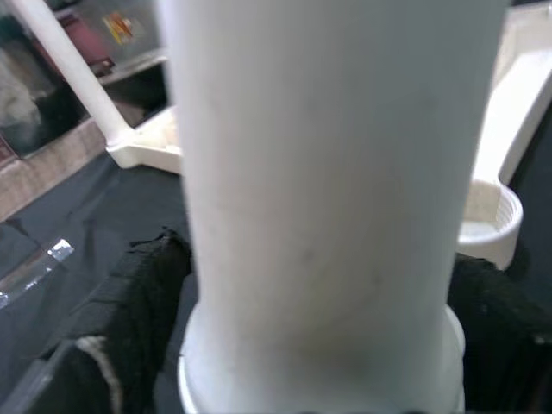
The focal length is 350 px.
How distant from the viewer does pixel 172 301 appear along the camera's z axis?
87mm

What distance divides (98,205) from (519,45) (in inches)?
20.45

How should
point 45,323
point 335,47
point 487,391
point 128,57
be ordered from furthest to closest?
1. point 128,57
2. point 45,323
3. point 487,391
4. point 335,47

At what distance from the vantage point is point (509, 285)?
0.072 m

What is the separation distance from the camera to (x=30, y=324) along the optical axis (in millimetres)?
316

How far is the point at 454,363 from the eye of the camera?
0.072 m

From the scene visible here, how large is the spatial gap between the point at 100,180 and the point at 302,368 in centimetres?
54.5

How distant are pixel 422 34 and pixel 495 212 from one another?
0.669 ft

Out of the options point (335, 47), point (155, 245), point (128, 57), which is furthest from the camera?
point (128, 57)

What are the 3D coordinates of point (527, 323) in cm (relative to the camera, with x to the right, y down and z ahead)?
(4.3, 2.0, 6.0)

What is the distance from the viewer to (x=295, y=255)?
58 mm

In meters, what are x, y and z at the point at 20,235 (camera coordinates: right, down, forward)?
(-0.349, 0.037, 0.477)

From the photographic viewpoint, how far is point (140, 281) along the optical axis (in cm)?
7.3

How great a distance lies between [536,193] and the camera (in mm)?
229

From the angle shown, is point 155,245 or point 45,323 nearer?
point 155,245

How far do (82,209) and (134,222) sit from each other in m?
0.133

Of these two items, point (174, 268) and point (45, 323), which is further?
point (45, 323)

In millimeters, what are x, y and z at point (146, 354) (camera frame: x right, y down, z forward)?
(-27, 30, 72)

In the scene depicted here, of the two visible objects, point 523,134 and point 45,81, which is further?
point 45,81

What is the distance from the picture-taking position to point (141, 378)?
70 mm

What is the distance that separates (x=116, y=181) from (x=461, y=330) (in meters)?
0.508

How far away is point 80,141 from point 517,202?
953 mm

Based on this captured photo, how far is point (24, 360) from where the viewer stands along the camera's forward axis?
11.13 inches
